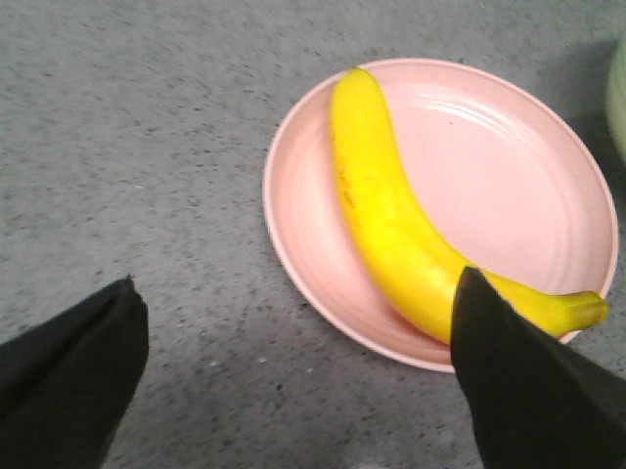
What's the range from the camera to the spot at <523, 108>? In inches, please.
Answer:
12.0 inches.
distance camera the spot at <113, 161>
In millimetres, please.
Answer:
288 millimetres.
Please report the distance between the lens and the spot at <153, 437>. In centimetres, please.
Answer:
22.1 centimetres.
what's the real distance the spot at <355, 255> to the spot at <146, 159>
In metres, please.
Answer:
0.138 metres.
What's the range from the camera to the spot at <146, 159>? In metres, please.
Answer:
0.290 metres.
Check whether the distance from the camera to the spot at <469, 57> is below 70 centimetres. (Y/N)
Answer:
Y.
